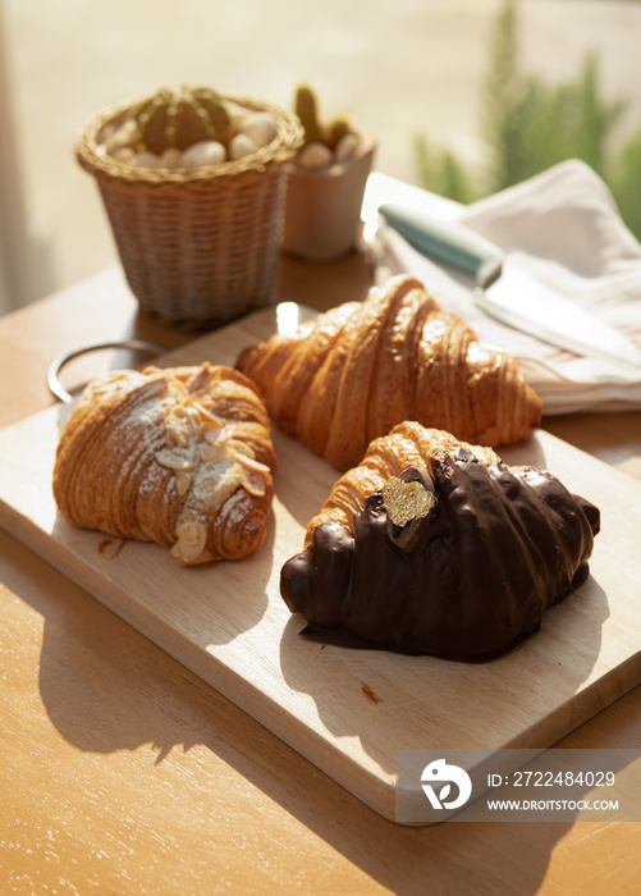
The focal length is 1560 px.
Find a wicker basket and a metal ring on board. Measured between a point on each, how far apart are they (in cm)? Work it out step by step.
Wicker basket: at (196, 222), depth ≈ 85.2 cm
Metal ring on board: at (85, 351), depth ≈ 89.4 cm
Offset in the image plane ≈ 9.6 cm
Depth offset = 89.4 - 85.2 = 4.2 cm
Straight-line distance = sqrt(offset in the image plane^2 + depth offset^2) = sqrt(9.6^2 + 4.2^2) = 10.5 cm
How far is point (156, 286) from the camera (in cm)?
89.4
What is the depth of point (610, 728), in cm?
66.8
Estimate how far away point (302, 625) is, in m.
0.690
